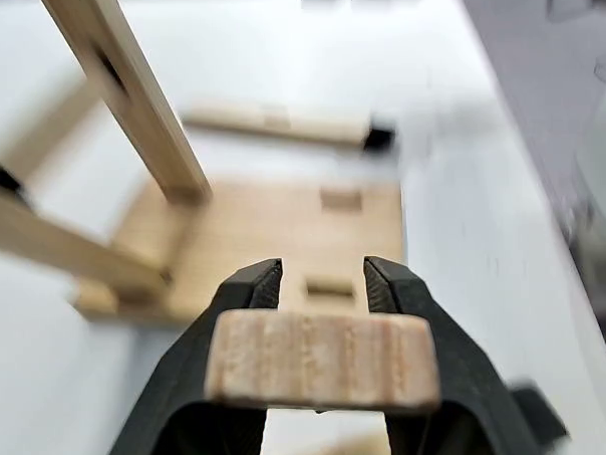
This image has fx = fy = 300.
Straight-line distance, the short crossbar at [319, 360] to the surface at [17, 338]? about 293 mm
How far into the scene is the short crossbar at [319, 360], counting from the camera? about 50 mm
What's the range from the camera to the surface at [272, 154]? about 330 mm
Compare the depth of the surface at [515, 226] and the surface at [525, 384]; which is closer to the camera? the surface at [525, 384]
